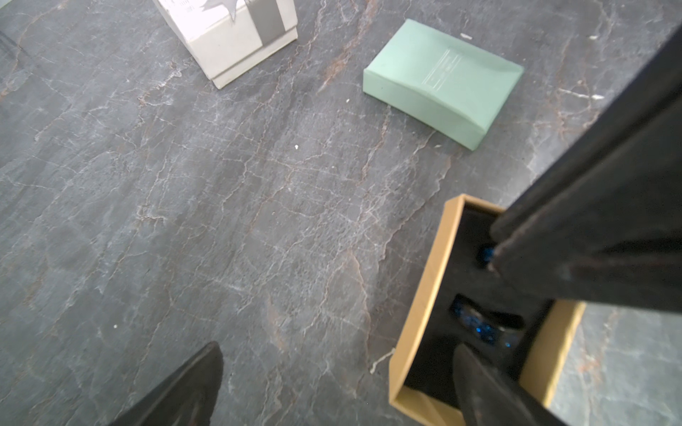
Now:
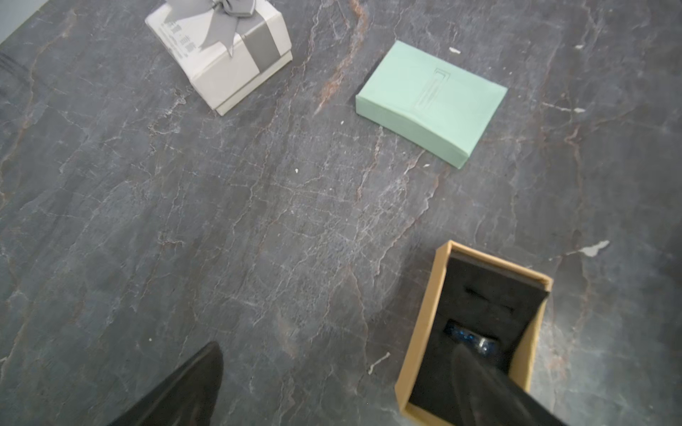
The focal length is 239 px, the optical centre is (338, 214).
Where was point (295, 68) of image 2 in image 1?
[300, 46]
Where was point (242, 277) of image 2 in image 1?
[229, 258]
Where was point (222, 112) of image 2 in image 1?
[219, 85]
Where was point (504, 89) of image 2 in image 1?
[520, 72]
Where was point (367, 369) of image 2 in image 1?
[368, 367]
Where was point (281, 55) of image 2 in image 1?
[286, 31]
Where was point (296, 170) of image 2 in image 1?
[296, 147]
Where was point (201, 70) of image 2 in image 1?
[200, 32]
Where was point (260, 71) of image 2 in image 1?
[263, 45]
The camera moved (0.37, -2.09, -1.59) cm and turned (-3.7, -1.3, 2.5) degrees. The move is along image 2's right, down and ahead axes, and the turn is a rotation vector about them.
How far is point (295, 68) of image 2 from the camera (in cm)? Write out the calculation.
In image 1: (300, 46)
Lens distortion: small, but non-square pixels can throw off triangulation
Depth ≈ 19.3 cm
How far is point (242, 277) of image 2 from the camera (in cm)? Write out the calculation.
In image 1: (229, 258)
Lens distortion: small
With the camera's turn undone = (229, 258) rotated by (3.7, 1.3, -2.5) degrees = (238, 246)
Parallax in y = 246 - 277 = -31 px
Pixels from centre = 246 - 214 = 32 px
Depth = (focal length × move down - pixels from centre × move ahead) / parallax = (239 × (-2.09) - 32 × (-1.59)) / (-31) = (-499.51 - (-50.88)) / (-31) = -448.63 / (-31) = 14.5 cm
